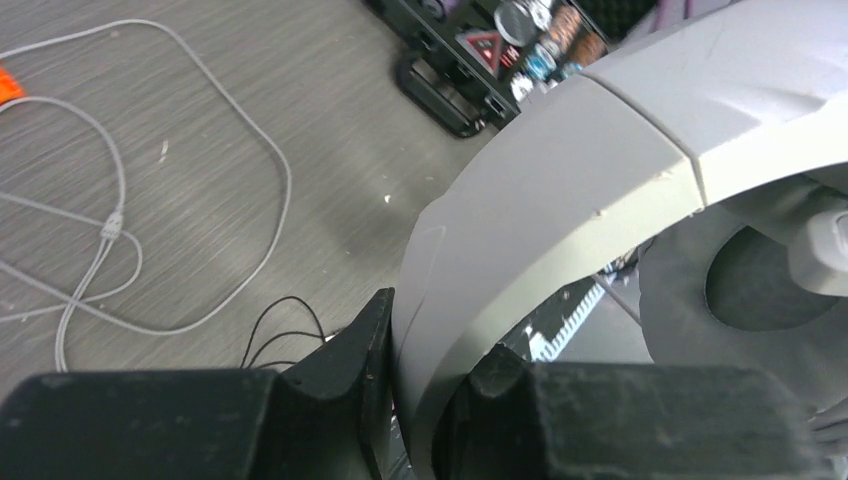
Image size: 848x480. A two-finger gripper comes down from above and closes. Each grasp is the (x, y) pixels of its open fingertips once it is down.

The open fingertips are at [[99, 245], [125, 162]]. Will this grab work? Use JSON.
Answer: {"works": false, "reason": "blocked"}

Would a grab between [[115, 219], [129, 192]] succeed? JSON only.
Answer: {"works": false, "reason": "too_narrow"}

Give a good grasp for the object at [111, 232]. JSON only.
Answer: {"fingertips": [[105, 201], [139, 209]]}

